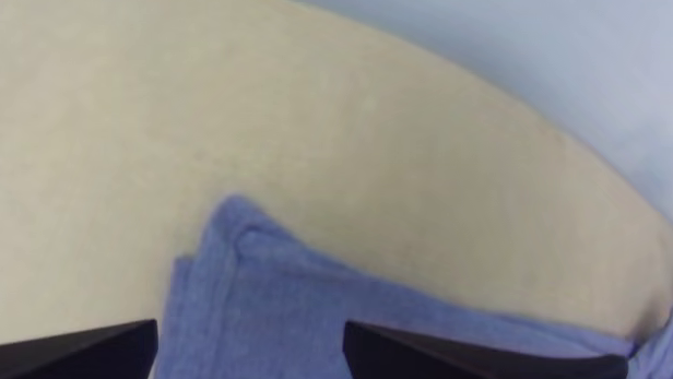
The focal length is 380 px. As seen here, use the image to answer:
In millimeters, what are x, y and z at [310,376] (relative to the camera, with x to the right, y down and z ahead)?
(-10, 98, 182)

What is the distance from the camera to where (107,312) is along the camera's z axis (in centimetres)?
15.6

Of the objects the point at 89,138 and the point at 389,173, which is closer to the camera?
the point at 89,138

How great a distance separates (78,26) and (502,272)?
342mm

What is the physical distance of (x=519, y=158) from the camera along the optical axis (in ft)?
0.951

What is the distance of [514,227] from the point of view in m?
0.264

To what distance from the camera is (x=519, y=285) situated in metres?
0.251

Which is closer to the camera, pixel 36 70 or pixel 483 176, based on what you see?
pixel 36 70

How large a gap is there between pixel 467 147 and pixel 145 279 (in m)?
0.231

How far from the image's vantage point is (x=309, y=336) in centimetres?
18.9

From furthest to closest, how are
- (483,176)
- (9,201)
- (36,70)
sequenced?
1. (483,176)
2. (36,70)
3. (9,201)

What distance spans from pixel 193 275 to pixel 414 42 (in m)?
0.265

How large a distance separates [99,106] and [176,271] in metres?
0.111

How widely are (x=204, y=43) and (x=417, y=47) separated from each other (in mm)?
165

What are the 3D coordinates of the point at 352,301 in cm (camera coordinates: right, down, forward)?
(1.0, 6.1, 20.3)

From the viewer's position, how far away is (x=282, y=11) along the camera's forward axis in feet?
0.834

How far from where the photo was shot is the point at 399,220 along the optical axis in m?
0.229

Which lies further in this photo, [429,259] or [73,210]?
[429,259]

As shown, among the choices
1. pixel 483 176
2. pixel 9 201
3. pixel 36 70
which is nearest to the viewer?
pixel 9 201

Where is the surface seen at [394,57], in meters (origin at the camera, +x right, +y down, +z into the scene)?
(0.048, -0.100, 0.274)

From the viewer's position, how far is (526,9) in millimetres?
260

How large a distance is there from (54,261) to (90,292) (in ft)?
0.089

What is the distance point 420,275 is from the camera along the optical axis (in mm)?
223
